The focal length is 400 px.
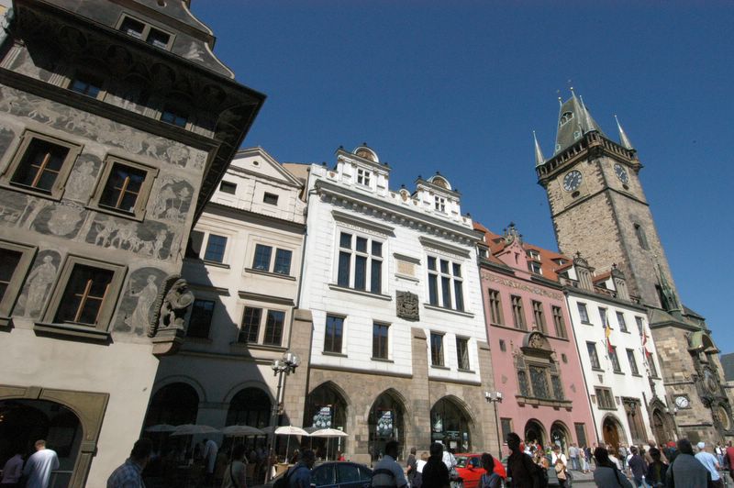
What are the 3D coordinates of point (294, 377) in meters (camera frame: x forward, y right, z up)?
(18.19, -3.33, -6.10)

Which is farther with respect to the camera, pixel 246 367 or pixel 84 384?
pixel 246 367

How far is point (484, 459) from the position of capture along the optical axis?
670cm

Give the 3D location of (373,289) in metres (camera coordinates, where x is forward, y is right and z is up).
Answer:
(23.33, 0.40, -2.66)

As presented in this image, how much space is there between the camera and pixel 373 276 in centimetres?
2380

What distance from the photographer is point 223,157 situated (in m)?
16.9

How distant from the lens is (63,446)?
974 cm

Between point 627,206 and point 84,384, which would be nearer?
point 84,384

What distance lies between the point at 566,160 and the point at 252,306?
164ft

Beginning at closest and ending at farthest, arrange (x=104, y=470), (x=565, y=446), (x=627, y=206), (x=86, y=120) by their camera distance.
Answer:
(x=104, y=470)
(x=86, y=120)
(x=565, y=446)
(x=627, y=206)

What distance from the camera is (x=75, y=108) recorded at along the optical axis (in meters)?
12.9

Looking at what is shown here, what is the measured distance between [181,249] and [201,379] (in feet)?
23.0

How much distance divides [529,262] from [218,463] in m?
28.6

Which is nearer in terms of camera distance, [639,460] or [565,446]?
[639,460]

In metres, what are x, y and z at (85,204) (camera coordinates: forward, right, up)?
(11.85, -8.38, 1.19)

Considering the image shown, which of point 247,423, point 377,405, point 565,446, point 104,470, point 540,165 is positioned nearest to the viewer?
point 104,470

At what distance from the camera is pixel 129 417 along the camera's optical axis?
408 inches

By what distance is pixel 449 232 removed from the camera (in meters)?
27.9

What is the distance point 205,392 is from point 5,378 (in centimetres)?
811

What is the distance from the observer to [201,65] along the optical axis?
48.1 feet

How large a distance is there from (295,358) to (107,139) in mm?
9962

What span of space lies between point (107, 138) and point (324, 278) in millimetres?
11853

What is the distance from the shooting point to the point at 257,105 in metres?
15.5
